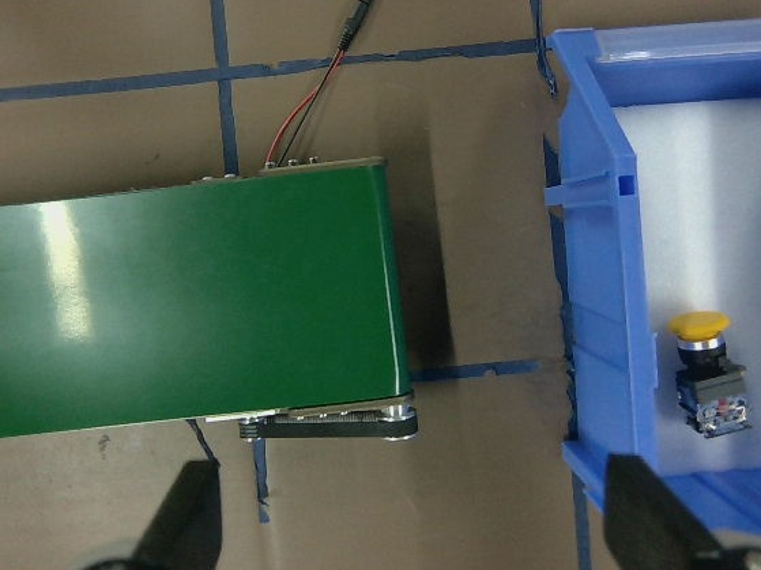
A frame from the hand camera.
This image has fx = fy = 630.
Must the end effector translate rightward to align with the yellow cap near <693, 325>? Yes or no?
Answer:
Yes
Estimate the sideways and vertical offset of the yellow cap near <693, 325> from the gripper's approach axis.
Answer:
8.1 in right, 1.0 in down.
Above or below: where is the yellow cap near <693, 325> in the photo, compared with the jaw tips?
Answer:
Above.
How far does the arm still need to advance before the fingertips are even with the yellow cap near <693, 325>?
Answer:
10.0 in forward.
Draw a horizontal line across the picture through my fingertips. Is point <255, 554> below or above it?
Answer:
Below.
